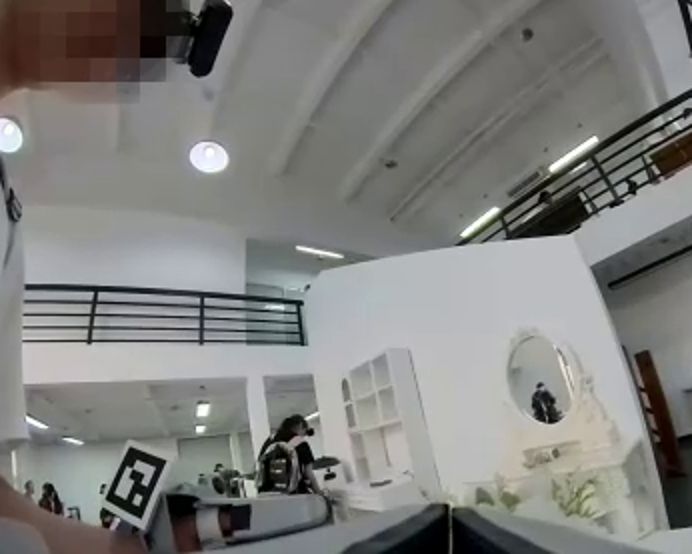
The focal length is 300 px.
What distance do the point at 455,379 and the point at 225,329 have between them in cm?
366.4

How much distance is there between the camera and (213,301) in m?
4.747

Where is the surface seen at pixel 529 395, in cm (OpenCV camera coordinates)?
(112.5, 71.0, 154.3)

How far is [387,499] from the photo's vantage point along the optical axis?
1914 millimetres

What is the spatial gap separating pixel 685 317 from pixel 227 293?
6.454m

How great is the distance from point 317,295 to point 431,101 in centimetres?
377.8

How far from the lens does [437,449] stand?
6.998 feet

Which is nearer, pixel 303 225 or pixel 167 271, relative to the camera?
pixel 167 271

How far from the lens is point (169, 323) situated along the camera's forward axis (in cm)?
431.3

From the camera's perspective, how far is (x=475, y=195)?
6675 millimetres

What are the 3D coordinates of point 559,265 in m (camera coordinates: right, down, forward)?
(1.304, -0.141, 1.615)

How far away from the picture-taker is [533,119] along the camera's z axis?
505.5cm

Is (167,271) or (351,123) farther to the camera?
(351,123)

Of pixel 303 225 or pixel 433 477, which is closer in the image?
pixel 433 477

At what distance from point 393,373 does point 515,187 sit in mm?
5737

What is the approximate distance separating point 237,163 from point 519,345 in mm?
5865

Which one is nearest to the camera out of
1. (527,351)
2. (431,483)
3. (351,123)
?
(527,351)

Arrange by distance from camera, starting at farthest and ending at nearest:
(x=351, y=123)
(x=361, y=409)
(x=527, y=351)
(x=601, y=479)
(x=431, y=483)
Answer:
(x=351, y=123), (x=361, y=409), (x=431, y=483), (x=527, y=351), (x=601, y=479)

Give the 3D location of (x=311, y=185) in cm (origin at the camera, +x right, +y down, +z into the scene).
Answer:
(-75.3, -190.0, 663.3)

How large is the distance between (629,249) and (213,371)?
531.4 cm

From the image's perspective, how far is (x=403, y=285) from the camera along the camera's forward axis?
2912mm

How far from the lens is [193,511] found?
180 mm

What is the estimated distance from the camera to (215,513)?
0.183m
